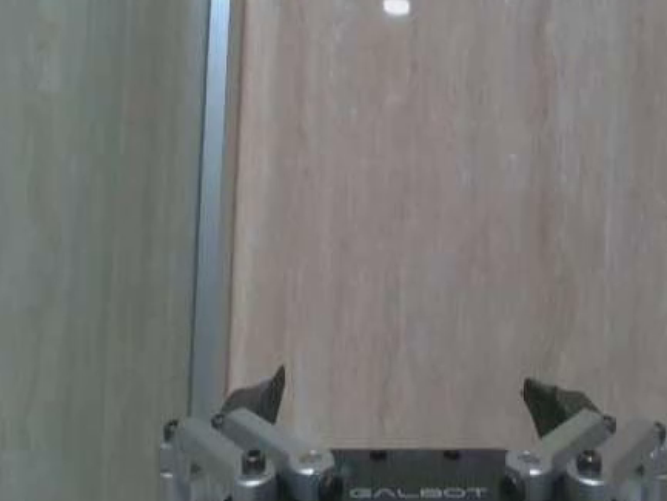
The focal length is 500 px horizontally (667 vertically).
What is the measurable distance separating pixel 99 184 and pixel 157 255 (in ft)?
0.33

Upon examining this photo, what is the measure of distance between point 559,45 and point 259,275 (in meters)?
0.40

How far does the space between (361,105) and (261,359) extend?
24.5 centimetres

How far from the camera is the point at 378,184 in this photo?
0.57m

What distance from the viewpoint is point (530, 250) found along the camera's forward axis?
0.55 m

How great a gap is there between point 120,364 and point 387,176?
1.086 feet

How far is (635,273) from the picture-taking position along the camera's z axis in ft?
1.75

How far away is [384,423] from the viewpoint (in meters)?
0.55

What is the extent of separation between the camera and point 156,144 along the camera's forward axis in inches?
22.79

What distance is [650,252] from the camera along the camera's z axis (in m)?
0.53

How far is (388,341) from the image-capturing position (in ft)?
1.83

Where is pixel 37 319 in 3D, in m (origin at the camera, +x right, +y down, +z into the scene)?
(-0.333, 0.058, 0.607)

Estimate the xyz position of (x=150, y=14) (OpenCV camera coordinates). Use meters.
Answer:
(-0.209, -0.203, 0.595)

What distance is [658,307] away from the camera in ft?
1.73
